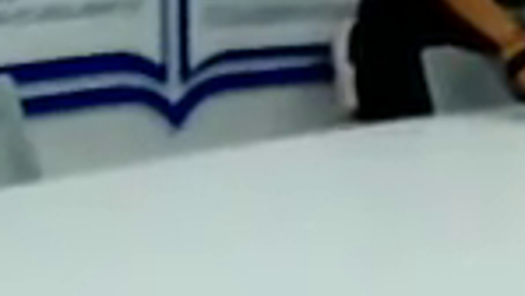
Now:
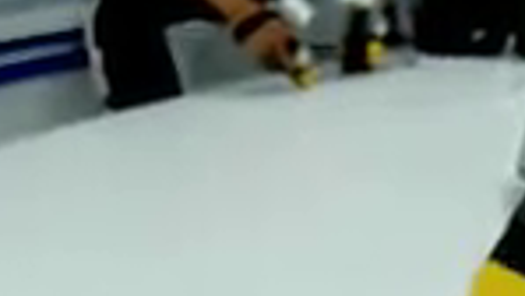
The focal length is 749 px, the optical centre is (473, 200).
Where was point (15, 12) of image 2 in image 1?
[265, 22]
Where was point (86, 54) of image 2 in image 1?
[333, 68]
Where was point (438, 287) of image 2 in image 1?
out of view
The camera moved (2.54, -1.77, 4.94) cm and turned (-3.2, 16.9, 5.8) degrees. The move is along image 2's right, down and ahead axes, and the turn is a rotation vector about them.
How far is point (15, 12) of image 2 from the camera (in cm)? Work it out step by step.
In image 1: (265, 22)
Lens distortion: too large to triangulate
Depth ≈ 202.6 cm
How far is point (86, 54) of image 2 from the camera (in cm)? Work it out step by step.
In image 1: (333, 68)
Lens distortion: too large to triangulate
Depth ≈ 232.7 cm
